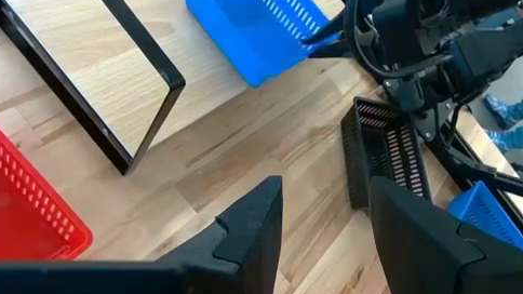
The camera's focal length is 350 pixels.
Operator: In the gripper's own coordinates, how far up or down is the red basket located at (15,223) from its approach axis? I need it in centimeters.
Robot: down 10.9 centimeters
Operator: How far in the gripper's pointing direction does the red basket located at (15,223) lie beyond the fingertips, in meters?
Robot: 0.141 meters
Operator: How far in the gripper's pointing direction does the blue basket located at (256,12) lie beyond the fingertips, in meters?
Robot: 0.389 meters
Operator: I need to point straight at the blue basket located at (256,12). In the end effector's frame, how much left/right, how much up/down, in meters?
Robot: left 0.069 meters and up 0.048 meters
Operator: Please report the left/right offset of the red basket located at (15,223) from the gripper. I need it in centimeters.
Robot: left 24.1 centimeters
